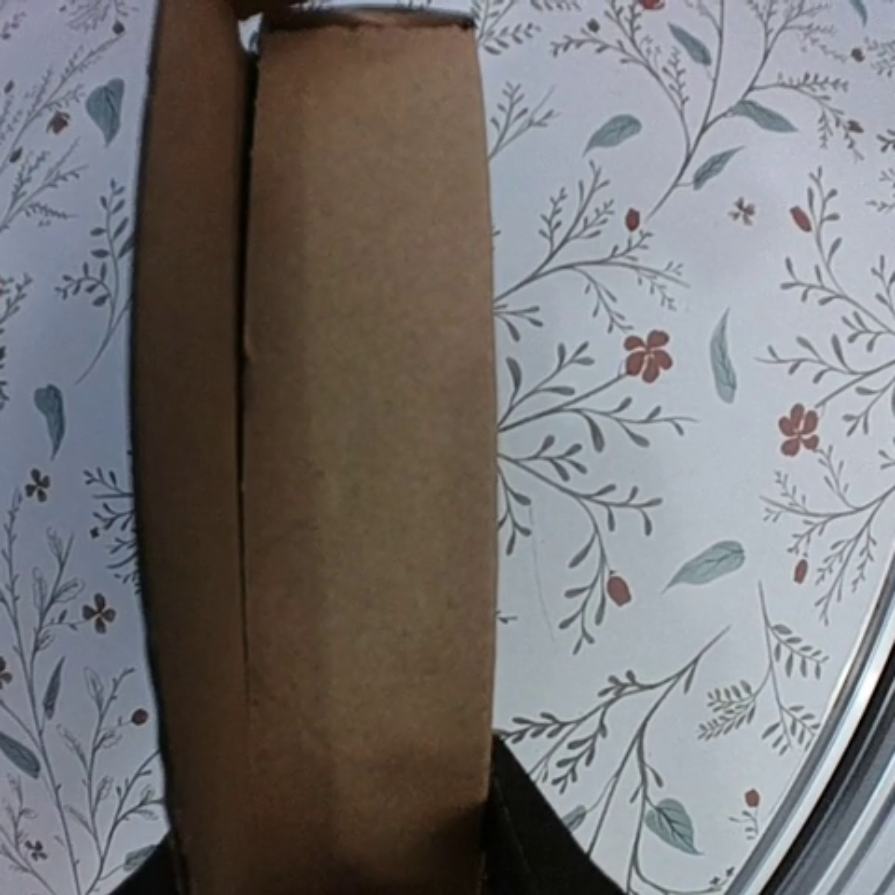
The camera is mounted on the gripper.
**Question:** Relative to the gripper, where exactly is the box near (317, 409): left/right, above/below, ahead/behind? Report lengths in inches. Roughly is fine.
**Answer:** left 0, up 2, forward 0

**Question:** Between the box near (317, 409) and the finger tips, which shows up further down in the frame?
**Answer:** the finger tips

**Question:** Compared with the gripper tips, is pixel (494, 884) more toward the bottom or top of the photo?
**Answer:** bottom

